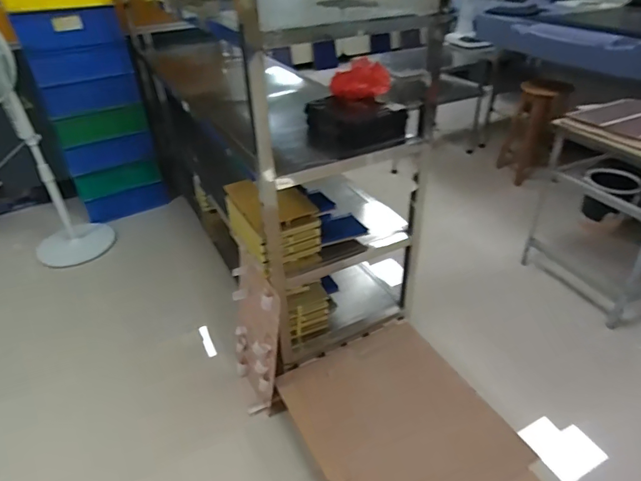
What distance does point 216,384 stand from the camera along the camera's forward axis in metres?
2.412

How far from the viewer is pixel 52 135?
224.8cm

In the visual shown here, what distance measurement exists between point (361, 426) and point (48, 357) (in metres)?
1.470

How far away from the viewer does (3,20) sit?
192.9 cm

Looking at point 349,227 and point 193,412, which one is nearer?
point 349,227

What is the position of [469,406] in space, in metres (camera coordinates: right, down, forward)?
(0.459, 0.510, 1.352)

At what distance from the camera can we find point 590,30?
221.0 cm

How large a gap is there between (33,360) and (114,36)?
5.105 feet

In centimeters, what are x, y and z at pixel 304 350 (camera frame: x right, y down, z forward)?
(-6.0, 40.0, 160.4)

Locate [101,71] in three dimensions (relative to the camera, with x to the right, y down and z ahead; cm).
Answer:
(-110.0, -85.1, 221.1)

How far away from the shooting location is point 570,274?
6.594 ft

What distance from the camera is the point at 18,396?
5.764 ft

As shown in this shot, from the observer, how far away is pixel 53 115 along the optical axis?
2.208 metres

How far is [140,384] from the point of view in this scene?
2.060m

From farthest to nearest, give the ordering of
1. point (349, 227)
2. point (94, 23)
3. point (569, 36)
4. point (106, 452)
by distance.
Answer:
point (569, 36)
point (94, 23)
point (106, 452)
point (349, 227)

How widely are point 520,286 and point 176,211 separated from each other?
1.890 meters

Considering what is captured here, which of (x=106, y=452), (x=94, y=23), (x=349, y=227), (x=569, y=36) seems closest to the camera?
(x=349, y=227)

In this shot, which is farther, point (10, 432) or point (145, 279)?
point (145, 279)

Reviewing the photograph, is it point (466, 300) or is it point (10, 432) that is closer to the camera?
point (10, 432)

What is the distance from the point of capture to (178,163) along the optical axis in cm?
275.4

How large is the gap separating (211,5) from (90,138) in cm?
112.9

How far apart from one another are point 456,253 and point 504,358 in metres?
0.621

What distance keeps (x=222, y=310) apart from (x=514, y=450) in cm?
183.5
